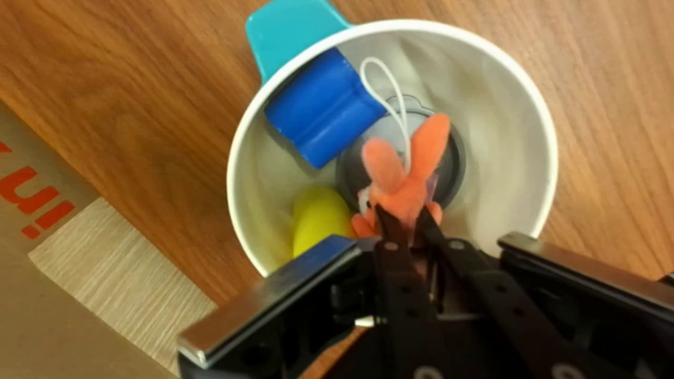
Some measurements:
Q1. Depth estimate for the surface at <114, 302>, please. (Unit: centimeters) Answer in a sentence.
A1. The estimated depth of the surface at <114, 302> from the camera is 21.2 centimeters.

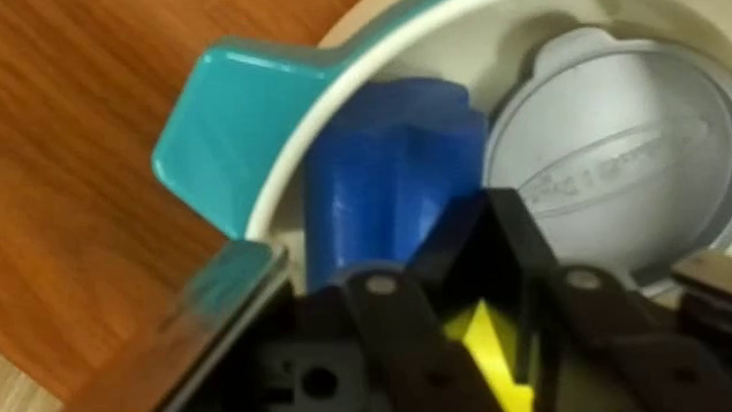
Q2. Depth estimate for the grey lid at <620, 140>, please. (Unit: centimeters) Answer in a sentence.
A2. The estimated depth of the grey lid at <620, 140> from the camera is 19.8 centimeters.

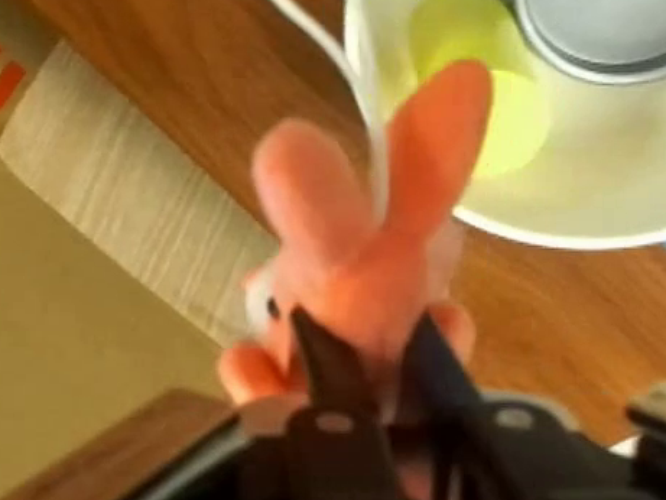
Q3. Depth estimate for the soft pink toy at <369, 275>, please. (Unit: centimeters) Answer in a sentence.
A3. The estimated depth of the soft pink toy at <369, 275> from the camera is 16.4 centimeters.

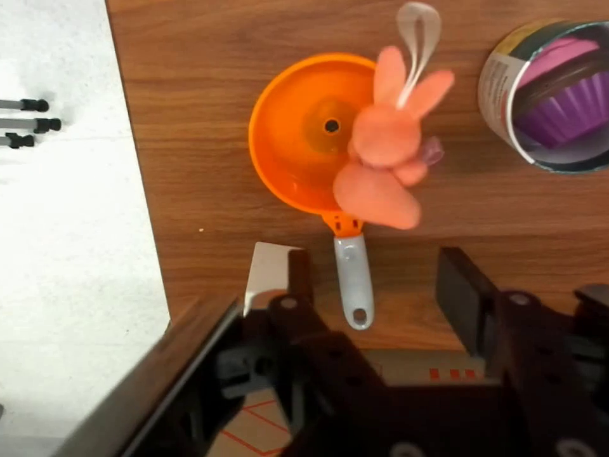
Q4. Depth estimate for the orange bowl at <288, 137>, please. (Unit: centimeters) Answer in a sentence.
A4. The estimated depth of the orange bowl at <288, 137> from the camera is 26.9 centimeters.

